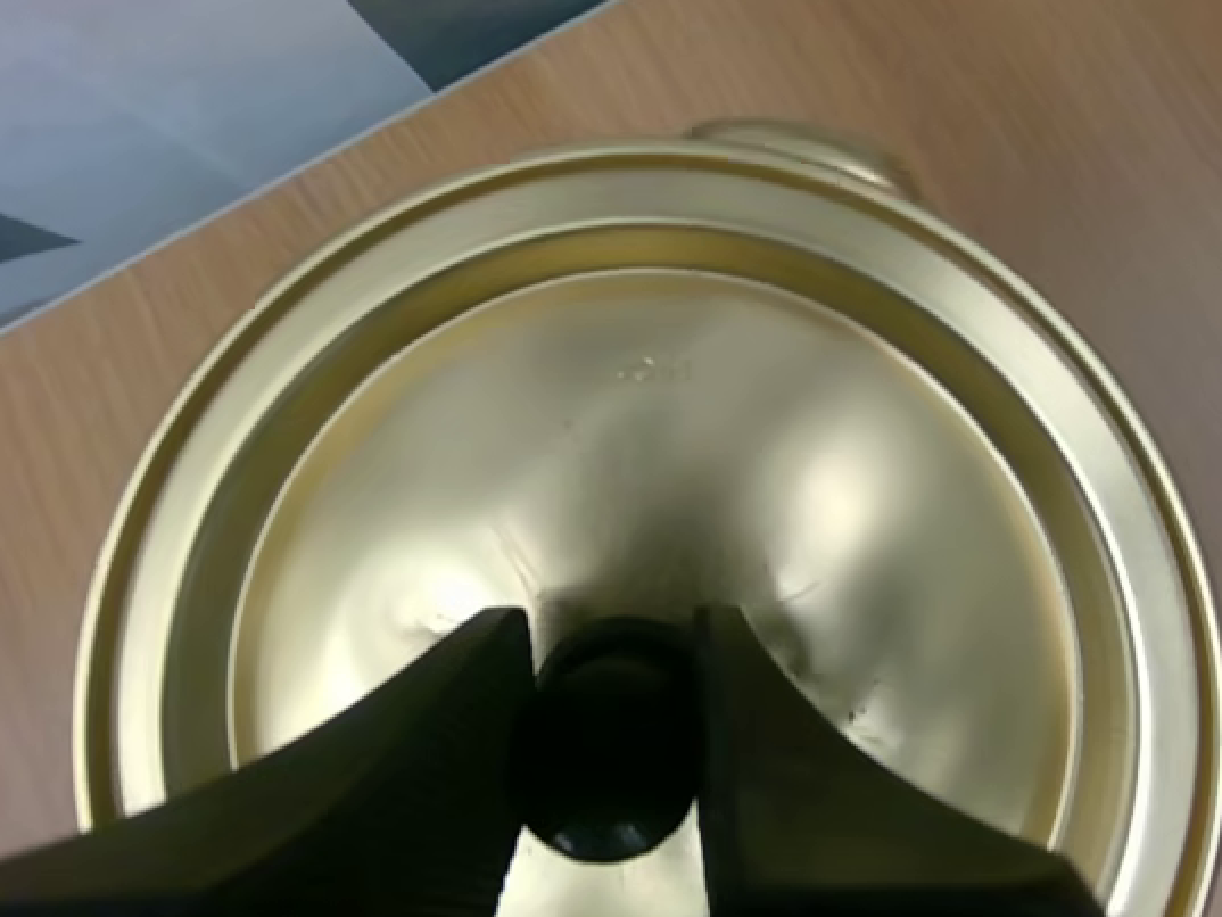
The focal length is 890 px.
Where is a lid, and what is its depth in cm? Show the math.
Position in the image: (638, 378)
Endpoints: (156, 440), (1201, 571)
Span in the image = √((1201 − 156)² + (571 − 440)²) = 1053 px
Real span ≈ 15.8 cm
Distance = focal length × real span ÷ span in the image = 890 × 15.8 ÷ 1053 = 13.4 cm
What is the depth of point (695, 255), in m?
0.142
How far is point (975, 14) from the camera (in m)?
0.246
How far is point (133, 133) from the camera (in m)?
0.259
